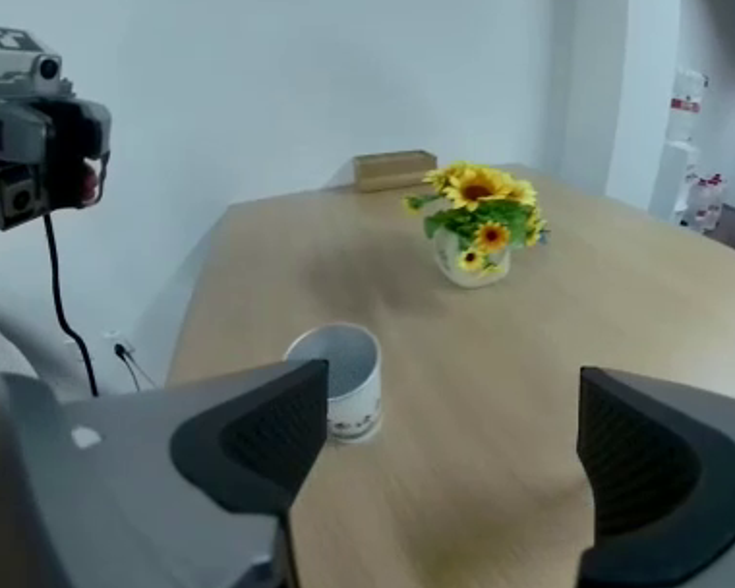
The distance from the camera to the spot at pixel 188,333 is 40 cm.
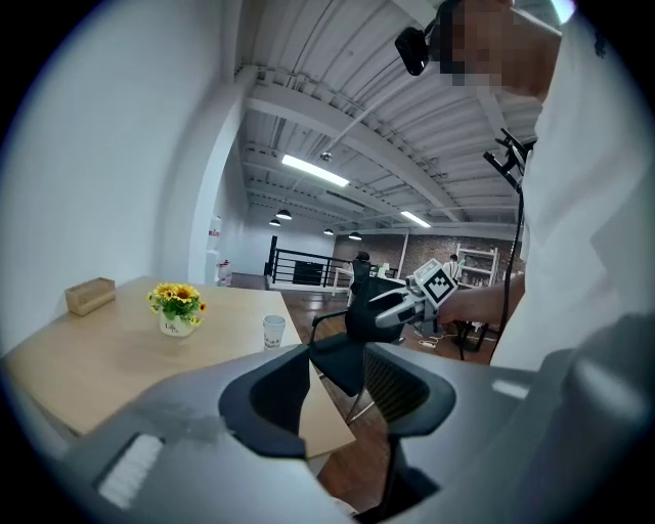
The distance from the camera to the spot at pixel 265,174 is 361 cm.
